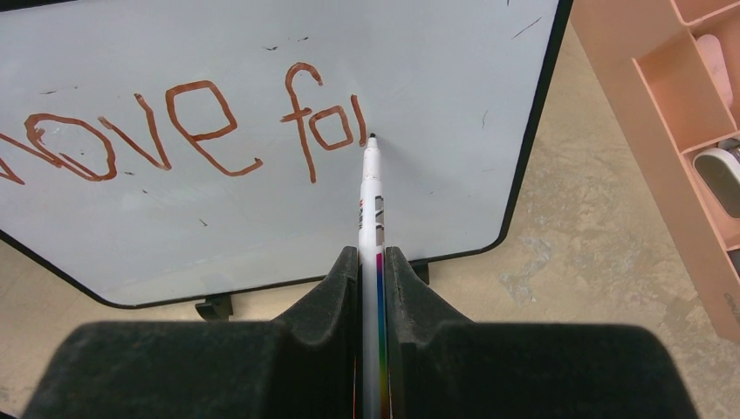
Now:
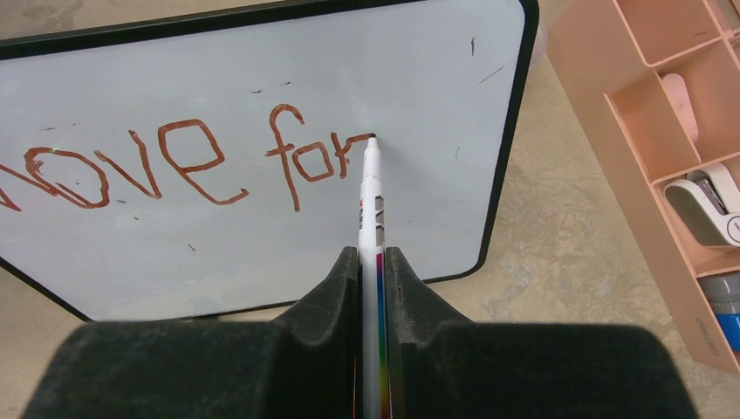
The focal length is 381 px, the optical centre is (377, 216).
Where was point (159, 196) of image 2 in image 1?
[168, 167]
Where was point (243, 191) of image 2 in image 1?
[256, 161]
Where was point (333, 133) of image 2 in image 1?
[354, 96]
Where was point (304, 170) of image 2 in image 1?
[321, 137]
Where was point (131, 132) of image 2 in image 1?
[137, 95]
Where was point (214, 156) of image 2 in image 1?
[226, 122]
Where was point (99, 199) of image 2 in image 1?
[106, 171]
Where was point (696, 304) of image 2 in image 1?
[726, 278]
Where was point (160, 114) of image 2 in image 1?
[168, 75]
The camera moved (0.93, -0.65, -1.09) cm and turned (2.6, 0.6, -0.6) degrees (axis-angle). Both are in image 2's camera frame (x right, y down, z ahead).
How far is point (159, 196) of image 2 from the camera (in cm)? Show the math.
In image 1: (168, 167)
Lens distortion: small
Without the rotation = (168, 167) rotated by (-2.6, -0.6, 0.6) degrees = (164, 182)
Parallax in y = 182 − 196 = -14 px
Pixels from centre = 182 − 216 = -34 px
Depth = (focal length × move down − pixels from centre × move ahead) / parallax = (381 × (-0.65) − (-34) × (-1.09)) / (-14) = (-247.65 − 37.06) / (-14) = -284.71 / (-14) = 20.3 cm
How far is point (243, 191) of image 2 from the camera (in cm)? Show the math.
In image 1: (256, 161)
Lens distortion: small
Without the rotation = (256, 161) rotated by (-2.6, -0.6, 0.6) degrees = (253, 177)
Parallax in y = 177 − 191 = -14 px
Pixels from centre = 177 − 216 = -39 px
Depth = (focal length × move down − pixels from centre × move ahead) / parallax = (381 × (-0.65) − (-39) × (-1.09)) / (-14) = (-247.65 − 42.51) / (-14) = -290.16 / (-14) = 20.7 cm
